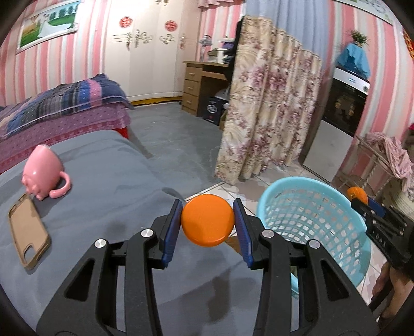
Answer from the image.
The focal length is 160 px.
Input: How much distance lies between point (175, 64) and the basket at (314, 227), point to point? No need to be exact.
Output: 2.8 m
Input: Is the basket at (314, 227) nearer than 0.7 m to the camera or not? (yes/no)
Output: yes
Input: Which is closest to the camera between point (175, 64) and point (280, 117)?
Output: point (280, 117)
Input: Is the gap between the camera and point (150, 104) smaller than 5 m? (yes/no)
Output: yes
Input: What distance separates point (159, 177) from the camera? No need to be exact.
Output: 0.3 m
